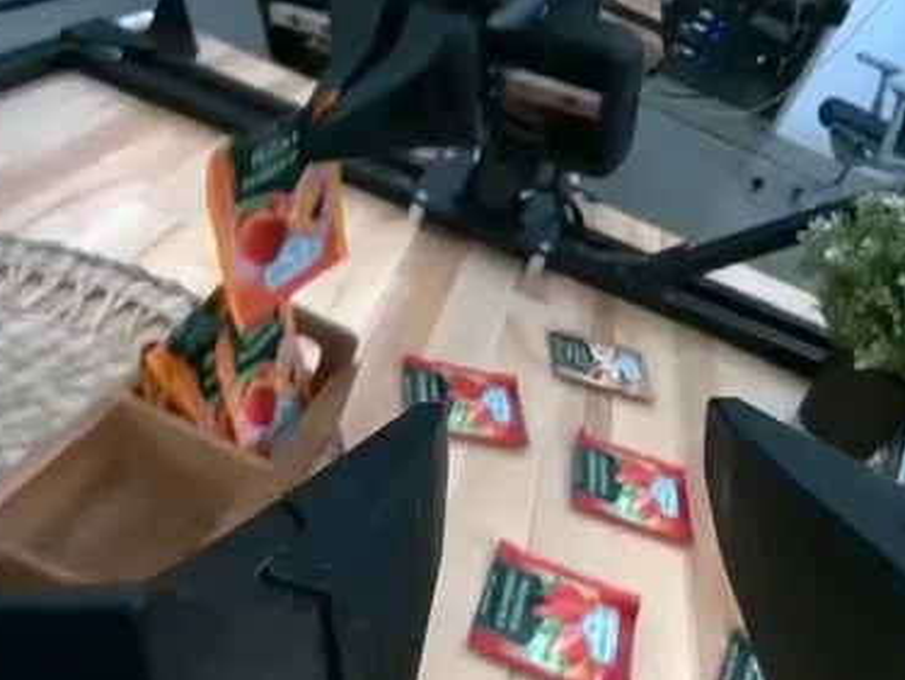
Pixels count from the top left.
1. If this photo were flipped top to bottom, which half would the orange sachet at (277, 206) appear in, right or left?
Left.
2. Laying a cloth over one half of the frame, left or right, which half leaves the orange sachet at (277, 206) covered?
Left.
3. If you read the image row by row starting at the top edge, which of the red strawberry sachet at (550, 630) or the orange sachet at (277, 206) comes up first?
The orange sachet.
